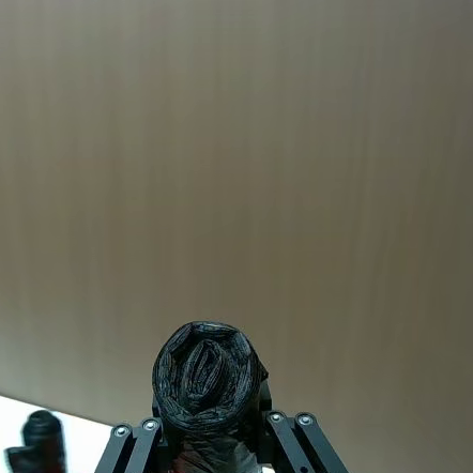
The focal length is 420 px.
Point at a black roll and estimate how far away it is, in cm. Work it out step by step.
Position in the image: (208, 371)
Edges: (157, 402), (258, 394)
Span in pixels = √((258 - 157)² + (402 - 394)²) = 101 px
True span ≈ 3.1 cm
Distance from the camera = focal length · true span / span in pixels = 420 · 3.1 / 101 = 12.9 cm
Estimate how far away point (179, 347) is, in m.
0.141
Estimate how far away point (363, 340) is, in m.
0.464
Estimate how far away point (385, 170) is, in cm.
41.2
